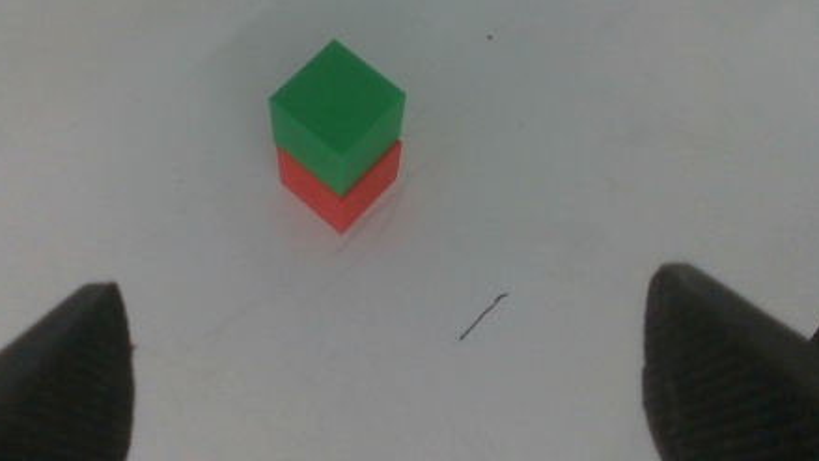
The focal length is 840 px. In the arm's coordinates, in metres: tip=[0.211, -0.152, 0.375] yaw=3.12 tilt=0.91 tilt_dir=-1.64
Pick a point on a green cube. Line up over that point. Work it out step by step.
Green cube: at (338, 103)
Going straight down, the gripper lands: below the picture
Error right in the picture ≈ -0.005 m
Error up in the picture ≈ 0.189 m
Picture right, in the arm's axes = (cos(yaw), sin(yaw)) = (cos(3.12), sin(3.12)) = (-1.000, 0.022)
Picture up, in the arm's axes = (-sin(yaw), cos(yaw)) = (-0.022, -1.000)
Move = error right · picture right + error up · picture up = -0.005 · (-1.000, 0.022) + 0.189 · (-0.022, -1.000) = (0.001, -0.189) m
Target = tip + move = (0.211, -0.152) + (0.001, -0.189) = (0.212, -0.341) m
Distance to move = √(0.001² + (-0.189)²) = 0.189 m
Lined up before the move (within 0.02 m)? 0.189 ≥ 0.02, so no
